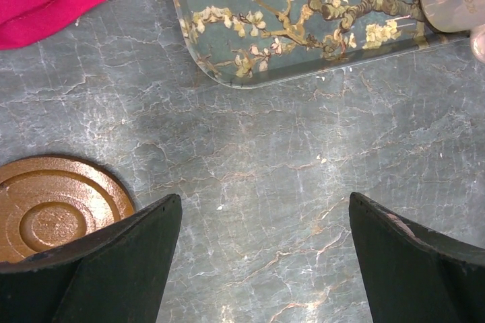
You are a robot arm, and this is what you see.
Which image direction, left or right, takes a centred tool away from the red cloth located at (15, 21)? -> right
If we cropped this photo down to only its right half, would the part of the red cloth located at (15, 21) still be in it? -> no
